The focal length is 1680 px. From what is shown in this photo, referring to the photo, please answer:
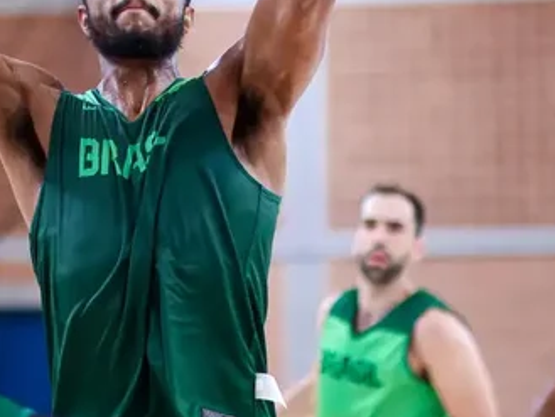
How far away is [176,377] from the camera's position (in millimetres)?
2920

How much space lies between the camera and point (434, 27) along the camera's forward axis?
1595cm

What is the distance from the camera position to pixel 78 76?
1574cm

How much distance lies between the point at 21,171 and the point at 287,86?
1.79 feet

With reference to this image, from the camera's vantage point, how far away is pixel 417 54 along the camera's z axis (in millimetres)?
15929

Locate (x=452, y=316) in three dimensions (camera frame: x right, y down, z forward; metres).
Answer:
(0.60, 0.37, 5.83)

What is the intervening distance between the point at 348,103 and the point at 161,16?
12.8 metres

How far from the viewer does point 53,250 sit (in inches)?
120

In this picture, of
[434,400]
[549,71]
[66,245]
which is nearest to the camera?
[66,245]

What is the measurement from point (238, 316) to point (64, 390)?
13.3 inches

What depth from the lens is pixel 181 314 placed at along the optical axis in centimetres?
297

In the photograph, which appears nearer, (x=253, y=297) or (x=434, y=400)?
(x=253, y=297)

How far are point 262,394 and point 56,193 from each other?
531 millimetres

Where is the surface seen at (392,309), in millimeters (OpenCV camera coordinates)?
(394, 348, 5843)

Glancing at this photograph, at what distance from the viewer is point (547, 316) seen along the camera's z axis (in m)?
15.8

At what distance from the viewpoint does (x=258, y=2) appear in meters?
3.13

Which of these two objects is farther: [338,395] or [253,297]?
[338,395]

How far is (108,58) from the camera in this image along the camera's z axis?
10.7 ft

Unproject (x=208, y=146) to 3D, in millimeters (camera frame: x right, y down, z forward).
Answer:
(-127, -115, 3099)

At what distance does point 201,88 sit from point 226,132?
101 millimetres

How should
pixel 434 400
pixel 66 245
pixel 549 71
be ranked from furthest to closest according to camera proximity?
pixel 549 71
pixel 434 400
pixel 66 245

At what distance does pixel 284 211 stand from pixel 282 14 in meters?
12.6
